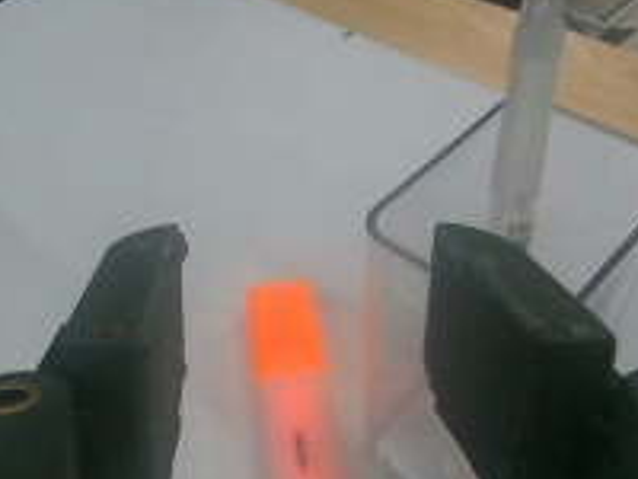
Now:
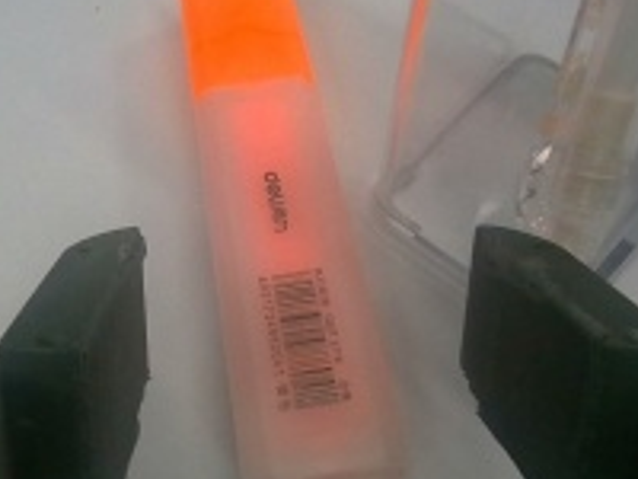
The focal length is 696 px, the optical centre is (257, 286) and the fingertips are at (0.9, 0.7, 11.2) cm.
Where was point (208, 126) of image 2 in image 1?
[264, 399]
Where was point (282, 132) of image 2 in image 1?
[307, 406]
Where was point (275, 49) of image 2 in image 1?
[304, 350]
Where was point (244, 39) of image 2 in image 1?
[285, 343]
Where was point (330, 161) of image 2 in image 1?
[335, 425]
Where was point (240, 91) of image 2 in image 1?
[283, 377]
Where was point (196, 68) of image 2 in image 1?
[257, 361]
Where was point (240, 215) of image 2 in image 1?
[281, 458]
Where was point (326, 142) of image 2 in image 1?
[332, 411]
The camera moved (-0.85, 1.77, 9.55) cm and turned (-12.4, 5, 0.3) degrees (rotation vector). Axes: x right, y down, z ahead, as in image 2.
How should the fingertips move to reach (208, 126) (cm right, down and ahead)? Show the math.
Match in image 1: (264, 399)
Lens distortion: small
Corrected for the turn = (264, 399) rotated by (12.4, -5, -0.3) degrees = (203, 247)
Shift in y = 247 - 126 = 121 px
Pixels from centre = 247 - 286 = -39 px
Depth = (focal length × move down - pixels from centre × move ahead) / shift = (696 × 1.77 - (-39) × 9.55) / 121 = (1231.92 - (-372.45)) / 121 = 1604.37 / 121 = 13.3 cm
Right of the camera = (x - centre x) × depth / focal length = (208 - 257) × 13.3 / 696 = -0.9 cm
Down from the camera = (y - centre y) × depth / focal length = (126 - 286) × 13.3 / 696 = -3.1 cm
Offset = (right, down, depth) - fingertips = (-0.9, -3.1, 13.3) - (0.9, 0.7, 11.2) = (-1.8, -3.8, 2.1) cm
Between the fingers? no
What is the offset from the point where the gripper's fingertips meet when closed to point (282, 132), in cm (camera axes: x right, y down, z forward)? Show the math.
Match in image 1: (307, 406)
Lens distortion: small
Corrected for the turn = (307, 406) rotated by (12.4, -5, -0.3) degrees = (246, 254)
Shift in y = 254 - 132 = 122 px
Pixels from centre = 254 - 286 = -32 px
Depth = (focal length × move down - pixels from centre × move ahead) / shift = (696 × 1.77 - (-32) × 9.55) / 122 = (1231.92 - (-305.6)) / 122 = 1537.52 / 122 = 12.6 cm
Right of the camera = (x - centre x) × depth / focal length = (282 - 257) × 12.6 / 696 = 0.5 cm
Down from the camera = (y - centre y) × depth / focal length = (132 - 286) × 12.6 / 696 = -2.8 cm
Offset = (right, down, depth) - fingertips = (0.5, -2.8, 12.6) - (0.9, 0.7, 11.2) = (-0.4, -3.5, 1.4) cm
Between the fingers? no
